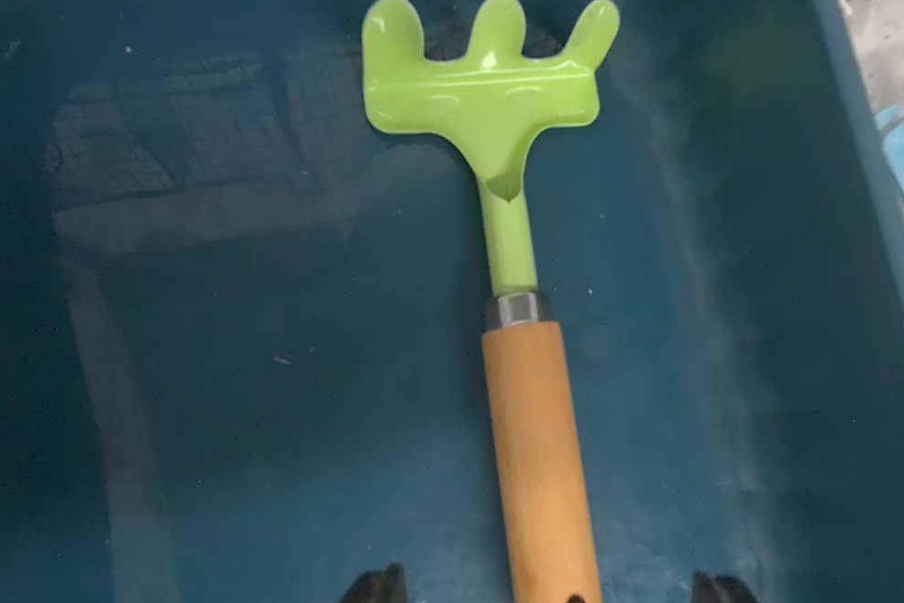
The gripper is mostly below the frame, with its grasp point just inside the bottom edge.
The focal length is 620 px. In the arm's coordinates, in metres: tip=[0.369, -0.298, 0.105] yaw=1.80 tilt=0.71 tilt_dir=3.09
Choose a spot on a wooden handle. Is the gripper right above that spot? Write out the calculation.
Wooden handle: at (556, 580)
Going straight down, the gripper lands at: (476, 500)
Error right in the image ≈ 0.017 m
Error up in the image ≈ -0.015 m
Image right, in the arm's axes = (cos(yaw), sin(yaw)) = (cos(1.80), sin(1.80)) = (-0.227, 0.974)
Image up, in the arm's axes = (-sin(yaw), cos(yaw)) = (-0.974, -0.227)
Move = error right * image right + error up * image up = 0.017 * (-0.227, 0.974) + (-0.015) * (-0.974, -0.227) = (0.011, 0.020) m
New position = tip + move = (0.369, -0.298) + (0.011, 0.020) = (0.380, -0.278) m
Distance to move = sqrt(0.011^2 + 0.020^2) = 0.023 m
Lined up (within 0.02 m)? 0.023 >= 0.02, so no
